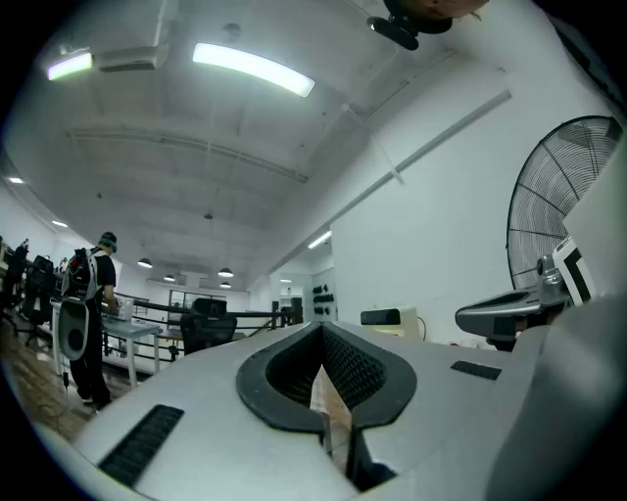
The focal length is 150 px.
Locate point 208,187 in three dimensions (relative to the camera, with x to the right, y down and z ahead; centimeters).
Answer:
(-223.6, -128.1, 253.1)

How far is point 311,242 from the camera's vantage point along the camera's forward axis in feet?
7.888

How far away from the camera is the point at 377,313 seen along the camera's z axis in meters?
0.709

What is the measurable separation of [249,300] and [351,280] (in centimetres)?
543.5

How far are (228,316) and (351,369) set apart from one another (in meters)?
1.451

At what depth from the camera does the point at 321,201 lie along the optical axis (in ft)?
6.781

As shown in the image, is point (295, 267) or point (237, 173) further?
point (295, 267)

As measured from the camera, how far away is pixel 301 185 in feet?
9.260

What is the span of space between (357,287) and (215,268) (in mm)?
6134

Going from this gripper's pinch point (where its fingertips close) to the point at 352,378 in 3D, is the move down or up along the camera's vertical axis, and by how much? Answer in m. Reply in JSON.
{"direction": "down", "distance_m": 0.021}

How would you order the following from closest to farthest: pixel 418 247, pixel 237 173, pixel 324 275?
pixel 418 247 → pixel 237 173 → pixel 324 275

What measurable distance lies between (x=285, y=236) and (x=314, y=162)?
1.544 meters

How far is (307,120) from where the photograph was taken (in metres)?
1.685

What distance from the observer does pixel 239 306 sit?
5.328m

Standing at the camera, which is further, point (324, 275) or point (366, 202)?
point (324, 275)

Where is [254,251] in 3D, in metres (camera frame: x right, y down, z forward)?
(-2.417, 0.106, 5.494)

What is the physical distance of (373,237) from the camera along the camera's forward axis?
50.81 inches

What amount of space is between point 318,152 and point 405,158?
5.006 feet

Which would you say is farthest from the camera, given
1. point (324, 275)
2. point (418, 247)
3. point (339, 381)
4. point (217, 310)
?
point (324, 275)

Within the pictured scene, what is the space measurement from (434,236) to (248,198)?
3465mm

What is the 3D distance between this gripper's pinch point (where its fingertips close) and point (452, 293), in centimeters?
103.8

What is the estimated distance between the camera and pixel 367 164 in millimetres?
1395

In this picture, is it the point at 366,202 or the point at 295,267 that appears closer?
the point at 366,202

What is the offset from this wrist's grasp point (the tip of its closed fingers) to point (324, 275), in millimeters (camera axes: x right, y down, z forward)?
(247, 765, 4446)

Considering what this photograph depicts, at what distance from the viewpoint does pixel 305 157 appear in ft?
7.288

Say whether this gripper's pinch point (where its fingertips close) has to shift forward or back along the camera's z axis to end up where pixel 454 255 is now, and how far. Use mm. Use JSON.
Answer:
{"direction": "forward", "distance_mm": 619}

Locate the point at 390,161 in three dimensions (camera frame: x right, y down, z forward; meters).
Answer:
(0.670, -0.796, 1.152)
